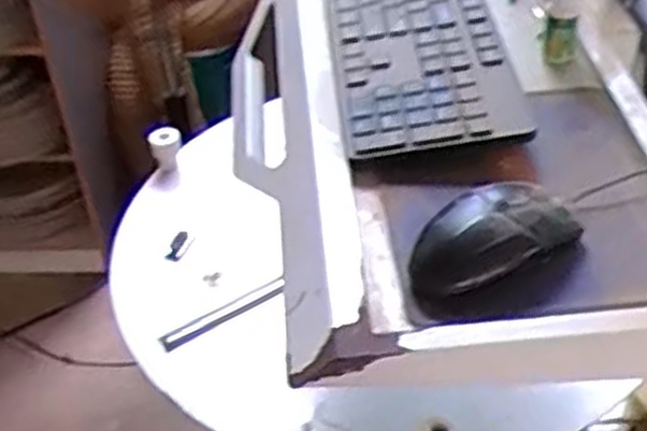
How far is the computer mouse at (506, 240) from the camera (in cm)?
50.4
